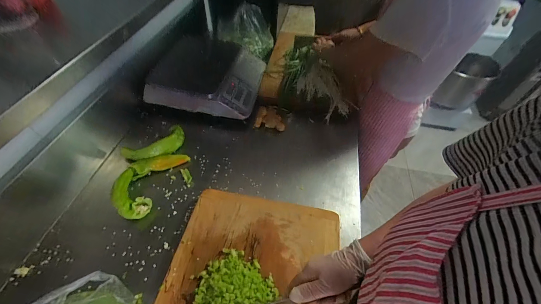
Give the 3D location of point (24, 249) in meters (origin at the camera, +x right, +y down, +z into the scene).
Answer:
(-0.608, 0.242, 0.605)

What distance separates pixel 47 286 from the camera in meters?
0.49

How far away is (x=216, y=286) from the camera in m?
0.45

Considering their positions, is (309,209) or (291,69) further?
(291,69)

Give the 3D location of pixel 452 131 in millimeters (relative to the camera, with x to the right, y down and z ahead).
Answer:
(1506, -173, 2028)

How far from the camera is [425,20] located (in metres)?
0.53

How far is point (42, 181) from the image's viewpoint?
628 mm

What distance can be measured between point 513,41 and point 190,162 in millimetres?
2144

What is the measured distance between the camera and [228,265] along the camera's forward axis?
19.19 inches

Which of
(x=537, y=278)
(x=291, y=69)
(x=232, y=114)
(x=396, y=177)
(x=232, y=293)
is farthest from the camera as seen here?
(x=396, y=177)

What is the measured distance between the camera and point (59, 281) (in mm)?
501

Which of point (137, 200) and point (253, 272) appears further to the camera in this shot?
point (137, 200)

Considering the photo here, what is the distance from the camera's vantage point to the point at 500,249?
0.18 metres

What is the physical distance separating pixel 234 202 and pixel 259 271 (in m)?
0.15

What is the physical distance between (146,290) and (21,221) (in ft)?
1.28

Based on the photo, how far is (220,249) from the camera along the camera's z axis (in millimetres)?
528

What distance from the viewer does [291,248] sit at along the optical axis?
0.52m

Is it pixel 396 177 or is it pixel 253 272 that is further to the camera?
pixel 396 177

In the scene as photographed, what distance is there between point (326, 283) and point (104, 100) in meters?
0.66

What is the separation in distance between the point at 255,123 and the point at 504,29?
1.78 meters

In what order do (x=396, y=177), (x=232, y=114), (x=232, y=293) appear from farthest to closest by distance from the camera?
1. (x=396, y=177)
2. (x=232, y=114)
3. (x=232, y=293)

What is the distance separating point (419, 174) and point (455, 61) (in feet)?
3.07

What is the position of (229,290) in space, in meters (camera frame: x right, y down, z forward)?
(-0.076, 0.254, 0.449)
